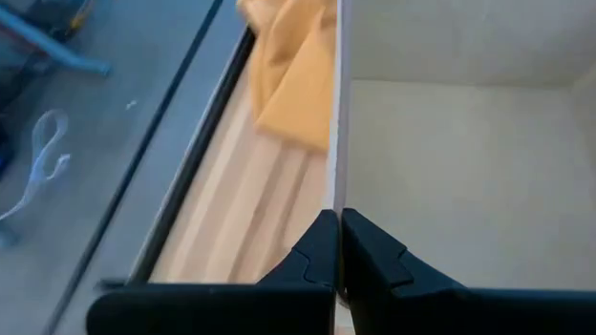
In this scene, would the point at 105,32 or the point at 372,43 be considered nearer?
the point at 372,43

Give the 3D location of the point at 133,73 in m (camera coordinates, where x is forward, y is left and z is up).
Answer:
(1.965, 1.043, 0.593)

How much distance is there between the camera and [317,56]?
0.439 metres

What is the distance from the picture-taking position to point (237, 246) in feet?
1.524

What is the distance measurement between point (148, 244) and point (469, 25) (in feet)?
1.714

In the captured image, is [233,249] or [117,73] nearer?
[233,249]

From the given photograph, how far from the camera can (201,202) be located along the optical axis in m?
0.515

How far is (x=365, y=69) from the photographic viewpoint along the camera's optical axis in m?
0.245

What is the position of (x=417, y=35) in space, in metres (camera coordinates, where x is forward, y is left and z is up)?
(0.218, -0.085, 0.093)

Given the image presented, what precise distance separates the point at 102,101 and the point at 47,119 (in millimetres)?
499

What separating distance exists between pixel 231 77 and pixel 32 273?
1878 millimetres

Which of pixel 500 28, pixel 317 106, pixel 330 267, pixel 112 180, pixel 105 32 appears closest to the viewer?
pixel 330 267

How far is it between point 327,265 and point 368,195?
0.505ft

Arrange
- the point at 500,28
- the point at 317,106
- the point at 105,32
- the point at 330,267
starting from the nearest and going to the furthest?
the point at 330,267 < the point at 500,28 < the point at 317,106 < the point at 105,32

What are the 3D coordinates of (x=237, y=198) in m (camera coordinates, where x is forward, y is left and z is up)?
(0.492, 0.096, -0.050)

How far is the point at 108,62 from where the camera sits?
82.71 inches

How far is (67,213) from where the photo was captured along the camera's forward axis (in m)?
1.756

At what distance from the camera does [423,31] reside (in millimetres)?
215

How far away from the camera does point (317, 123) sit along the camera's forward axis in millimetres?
438

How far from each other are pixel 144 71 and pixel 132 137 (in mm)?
459

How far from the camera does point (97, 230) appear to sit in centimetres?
162.9

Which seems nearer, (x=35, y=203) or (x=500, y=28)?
(x=500, y=28)

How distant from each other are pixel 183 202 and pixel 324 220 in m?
0.483
